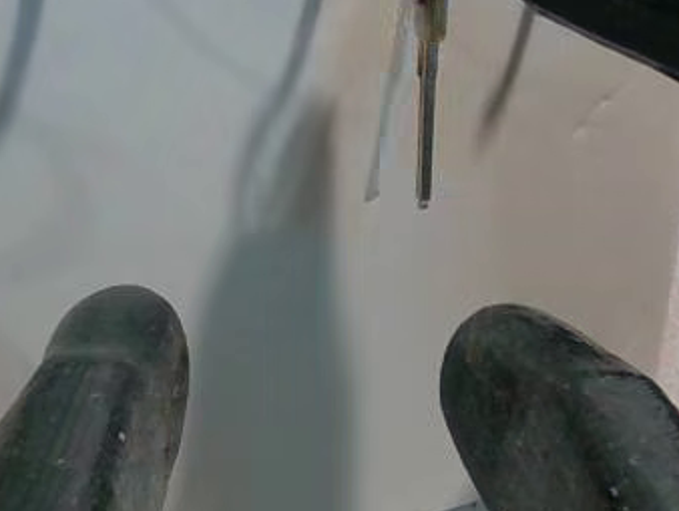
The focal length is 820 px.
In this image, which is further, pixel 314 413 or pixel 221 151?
pixel 314 413

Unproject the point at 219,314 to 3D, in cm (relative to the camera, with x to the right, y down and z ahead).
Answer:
(-2.7, 1.4, 18.7)

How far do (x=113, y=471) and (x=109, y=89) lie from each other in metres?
0.11

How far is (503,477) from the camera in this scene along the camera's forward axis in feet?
0.29

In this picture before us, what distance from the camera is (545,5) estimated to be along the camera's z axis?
0.464 ft

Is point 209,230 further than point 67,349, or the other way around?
point 209,230

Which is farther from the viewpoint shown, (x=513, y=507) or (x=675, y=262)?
(x=675, y=262)

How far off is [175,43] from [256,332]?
70 millimetres

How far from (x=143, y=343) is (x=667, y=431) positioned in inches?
1.93

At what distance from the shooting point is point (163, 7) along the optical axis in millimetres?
160

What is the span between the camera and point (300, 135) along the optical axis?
184 mm

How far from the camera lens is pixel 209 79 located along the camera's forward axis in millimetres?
169

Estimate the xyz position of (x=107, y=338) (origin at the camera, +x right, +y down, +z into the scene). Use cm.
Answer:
(-2.3, 0.8, 7.9)

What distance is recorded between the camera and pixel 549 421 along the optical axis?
7.7 centimetres

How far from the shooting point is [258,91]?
0.577ft

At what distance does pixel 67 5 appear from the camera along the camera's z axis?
15.0 cm

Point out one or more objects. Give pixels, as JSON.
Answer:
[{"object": "keys", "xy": [422, 47]}]

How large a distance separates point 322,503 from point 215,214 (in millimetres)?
91
